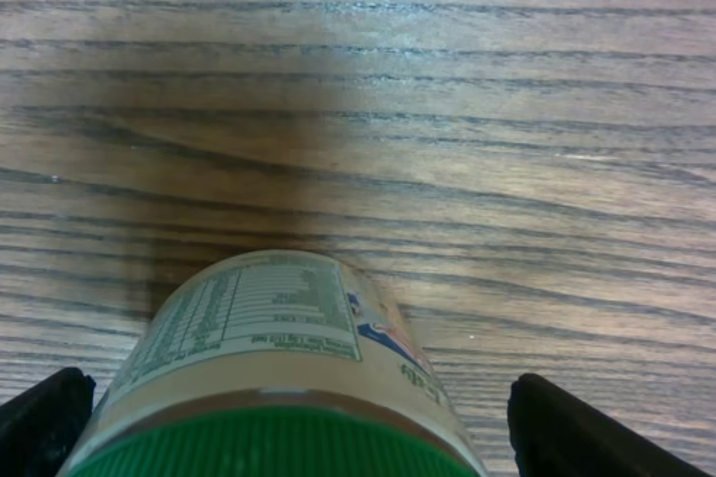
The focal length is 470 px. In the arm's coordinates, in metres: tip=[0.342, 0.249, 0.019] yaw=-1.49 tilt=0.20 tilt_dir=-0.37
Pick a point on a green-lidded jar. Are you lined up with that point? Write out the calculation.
Green-lidded jar: pixel (274, 391)
Spot straight below the gripper: (305, 336)
Gap right in the picture ≈ -0.007 m
Gap up in the picture ≈ 0.022 m, after correcting for the viewing angle (in raw pixels, the point is below the landing spot)
Picture right, in the arm's axes = (cos(yaw), sin(yaw)) = (cos(-1.49), sin(-1.49)) = (0.081, -0.997)
Picture up, in the arm's axes = (-sin(yaw), cos(yaw)) = (0.997, 0.081)
Move = gap right × picture right + gap up × picture up = -0.007 × (0.081, -0.997) + 0.022 × (0.997, 0.081) = (0.021, 0.009) m
Goal = tip + move = (0.342, 0.249) + (0.021, 0.009) = (0.363, 0.258) m
Length of the move = √(0.021² + 0.009²) = 0.023 m
Lined up (within 0.02 m)? 0.023 ≥ 0.02, so no
